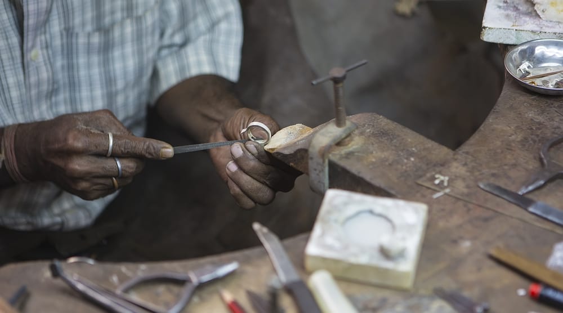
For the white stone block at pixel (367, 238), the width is 96 mm.
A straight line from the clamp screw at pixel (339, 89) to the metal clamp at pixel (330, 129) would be 57 mm long.
